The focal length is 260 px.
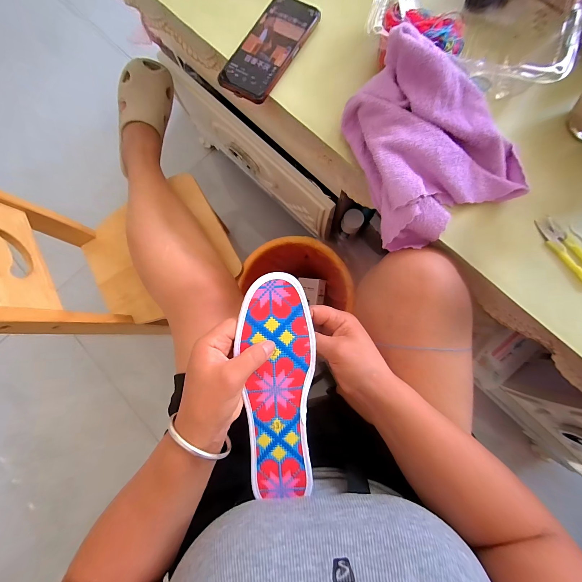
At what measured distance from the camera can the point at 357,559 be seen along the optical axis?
203 millimetres

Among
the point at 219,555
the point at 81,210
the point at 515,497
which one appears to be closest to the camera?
the point at 219,555

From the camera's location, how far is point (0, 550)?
105.4 centimetres

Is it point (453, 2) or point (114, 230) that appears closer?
point (453, 2)

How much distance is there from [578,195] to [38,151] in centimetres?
242.7

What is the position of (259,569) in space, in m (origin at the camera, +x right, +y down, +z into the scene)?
(-0.024, 0.211, 0.197)

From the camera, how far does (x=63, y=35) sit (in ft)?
4.90

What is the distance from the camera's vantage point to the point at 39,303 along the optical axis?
1.274ft

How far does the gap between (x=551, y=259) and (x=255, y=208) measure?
989mm

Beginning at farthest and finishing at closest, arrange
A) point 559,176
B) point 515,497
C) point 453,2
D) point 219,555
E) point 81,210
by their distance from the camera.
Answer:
point 81,210 → point 453,2 → point 559,176 → point 515,497 → point 219,555

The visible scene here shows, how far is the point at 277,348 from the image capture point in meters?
0.28

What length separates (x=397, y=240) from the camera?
35.8 centimetres

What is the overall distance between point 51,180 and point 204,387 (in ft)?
7.31

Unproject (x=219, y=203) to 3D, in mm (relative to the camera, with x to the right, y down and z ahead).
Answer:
(-298, -365, 1086)

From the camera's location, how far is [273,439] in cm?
28.1

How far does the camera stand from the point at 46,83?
1.56 meters

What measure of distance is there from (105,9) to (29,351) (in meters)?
1.91

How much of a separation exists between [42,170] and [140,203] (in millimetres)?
1838

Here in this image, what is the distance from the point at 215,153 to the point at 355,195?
75.7cm

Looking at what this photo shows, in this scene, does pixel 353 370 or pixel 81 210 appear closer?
pixel 353 370

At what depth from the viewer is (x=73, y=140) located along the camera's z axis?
5.717 feet

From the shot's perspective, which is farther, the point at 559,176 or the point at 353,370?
the point at 559,176

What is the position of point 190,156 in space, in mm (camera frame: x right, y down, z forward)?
(-358, -483, 933)
